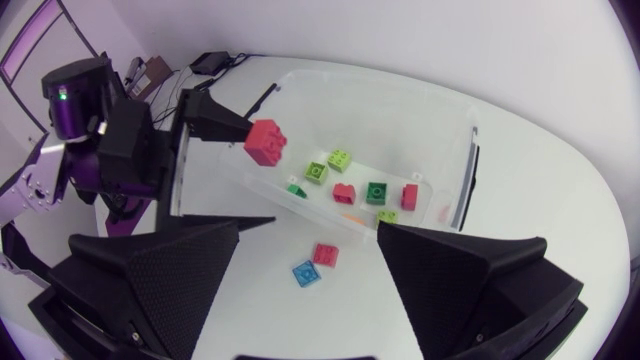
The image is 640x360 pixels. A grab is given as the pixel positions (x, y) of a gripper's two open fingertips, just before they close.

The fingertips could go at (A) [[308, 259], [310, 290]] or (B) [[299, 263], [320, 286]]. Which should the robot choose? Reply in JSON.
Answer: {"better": "B", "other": "blocked"}

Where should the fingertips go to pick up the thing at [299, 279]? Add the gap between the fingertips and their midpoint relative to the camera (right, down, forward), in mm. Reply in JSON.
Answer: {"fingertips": [[287, 266], [333, 283]], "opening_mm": 82, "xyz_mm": [-3, 166, 328]}

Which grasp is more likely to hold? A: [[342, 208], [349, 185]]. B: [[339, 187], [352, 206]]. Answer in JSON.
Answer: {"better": "A", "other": "blocked"}

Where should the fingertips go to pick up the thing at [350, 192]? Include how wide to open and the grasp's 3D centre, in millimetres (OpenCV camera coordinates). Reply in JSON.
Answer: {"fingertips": [[341, 211], [350, 183]], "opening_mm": 52, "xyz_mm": [59, 48, 379]}

